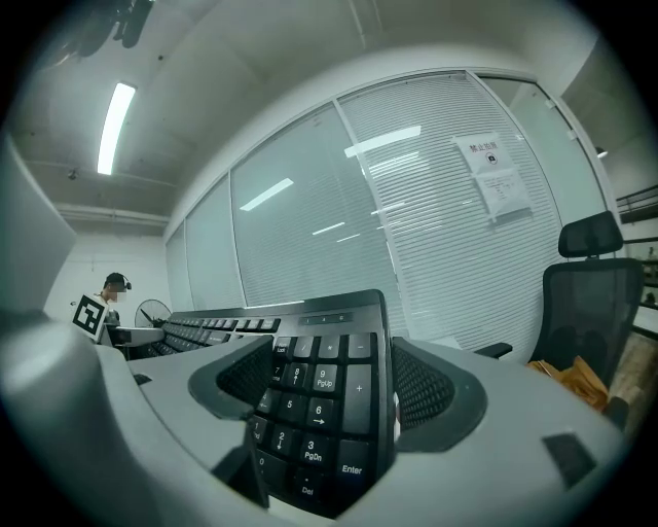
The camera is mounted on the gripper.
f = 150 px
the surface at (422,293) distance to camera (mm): 661
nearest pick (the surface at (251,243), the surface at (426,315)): surface at (426,315)
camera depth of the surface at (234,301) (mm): 1117
